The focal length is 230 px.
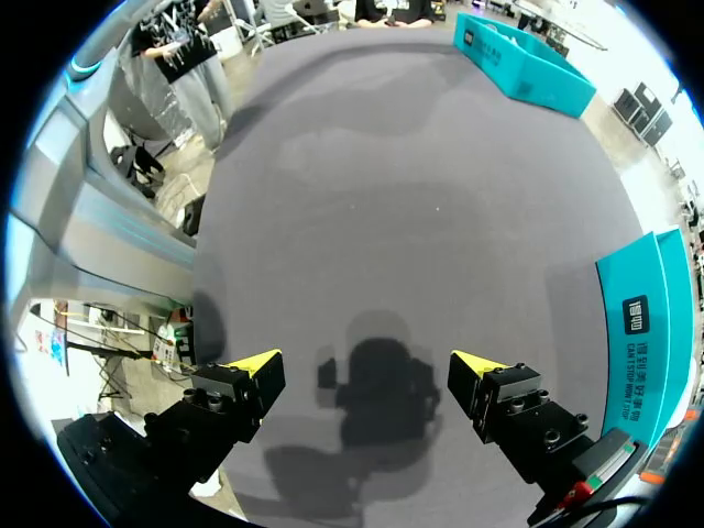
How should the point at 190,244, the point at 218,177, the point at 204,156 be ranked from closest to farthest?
the point at 218,177 → the point at 190,244 → the point at 204,156

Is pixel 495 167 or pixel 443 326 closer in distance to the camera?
pixel 443 326

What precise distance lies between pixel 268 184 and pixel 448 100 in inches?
14.64

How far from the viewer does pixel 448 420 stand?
0.22 m

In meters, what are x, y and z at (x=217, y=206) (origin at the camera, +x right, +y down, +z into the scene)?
(-0.246, -0.106, 0.311)

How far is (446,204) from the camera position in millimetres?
284

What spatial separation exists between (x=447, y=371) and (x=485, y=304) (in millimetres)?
91

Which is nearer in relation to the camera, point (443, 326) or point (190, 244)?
point (443, 326)

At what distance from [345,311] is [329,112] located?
350 mm

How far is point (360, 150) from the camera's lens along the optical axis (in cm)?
31.6

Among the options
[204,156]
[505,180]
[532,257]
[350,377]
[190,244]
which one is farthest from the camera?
[204,156]

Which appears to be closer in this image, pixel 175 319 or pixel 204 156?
pixel 175 319

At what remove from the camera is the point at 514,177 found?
291mm

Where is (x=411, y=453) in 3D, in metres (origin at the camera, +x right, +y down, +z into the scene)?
(0.053, 0.217, 0.207)

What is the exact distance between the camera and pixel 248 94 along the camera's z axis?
1.332 feet

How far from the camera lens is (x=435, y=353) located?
0.784ft

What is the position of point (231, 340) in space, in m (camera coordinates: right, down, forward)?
(-0.177, 0.091, 0.255)

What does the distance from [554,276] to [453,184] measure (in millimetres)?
199

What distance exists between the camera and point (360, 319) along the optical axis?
0.834ft

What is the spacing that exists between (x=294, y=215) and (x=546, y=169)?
43.3 centimetres

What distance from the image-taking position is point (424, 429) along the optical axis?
21.6 centimetres

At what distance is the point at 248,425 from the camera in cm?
6.2

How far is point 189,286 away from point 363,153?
2.153ft
